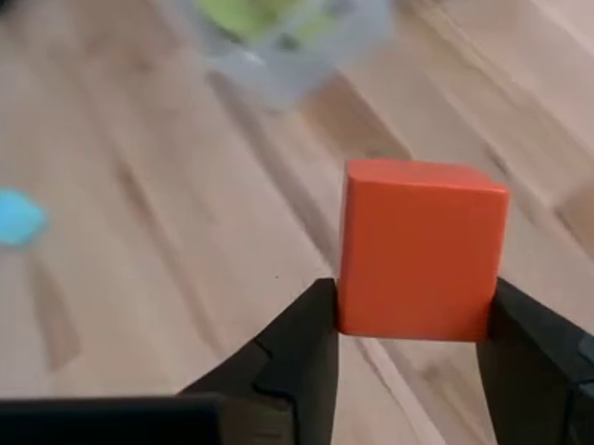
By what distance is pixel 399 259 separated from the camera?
88 millimetres

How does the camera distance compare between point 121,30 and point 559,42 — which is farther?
point 121,30

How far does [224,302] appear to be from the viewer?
342mm

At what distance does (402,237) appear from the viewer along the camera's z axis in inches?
3.43

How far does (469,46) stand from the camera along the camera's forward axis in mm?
326

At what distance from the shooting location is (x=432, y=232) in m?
0.09

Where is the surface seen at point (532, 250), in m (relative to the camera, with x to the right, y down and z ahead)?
(0.143, 0.017, 0.277)

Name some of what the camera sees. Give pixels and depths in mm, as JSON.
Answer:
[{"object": "red cube", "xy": [422, 250], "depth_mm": 87}]

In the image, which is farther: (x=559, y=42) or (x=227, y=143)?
(x=227, y=143)

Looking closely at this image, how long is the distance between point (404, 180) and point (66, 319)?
36.6cm

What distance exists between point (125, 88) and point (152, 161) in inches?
3.12

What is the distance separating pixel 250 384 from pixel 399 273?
38 mm

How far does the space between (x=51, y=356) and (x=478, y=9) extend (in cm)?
40.3

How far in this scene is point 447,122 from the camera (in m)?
0.32

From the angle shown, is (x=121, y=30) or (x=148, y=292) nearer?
(x=148, y=292)

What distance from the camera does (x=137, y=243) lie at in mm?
382

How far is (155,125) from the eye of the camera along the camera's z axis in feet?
1.33

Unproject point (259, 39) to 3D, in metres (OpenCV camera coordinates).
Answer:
(-0.021, -0.110, 0.294)
